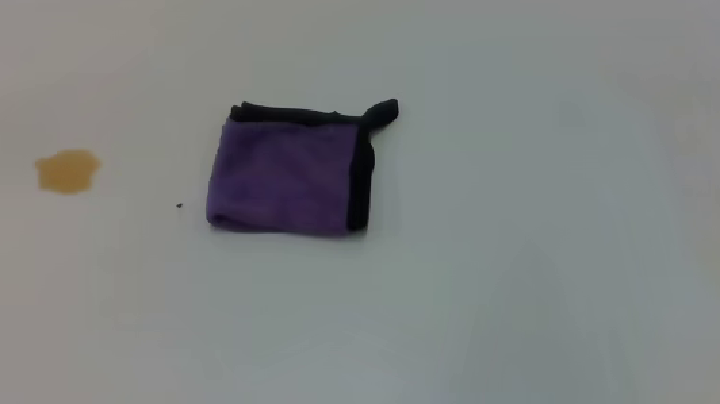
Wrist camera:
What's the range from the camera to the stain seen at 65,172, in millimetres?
From the viewpoint of this photo, the stain seen at 65,172 is 597 millimetres away.
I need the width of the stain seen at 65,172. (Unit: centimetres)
Edge to edge, the stain seen at 65,172 spans 3.9 centimetres.
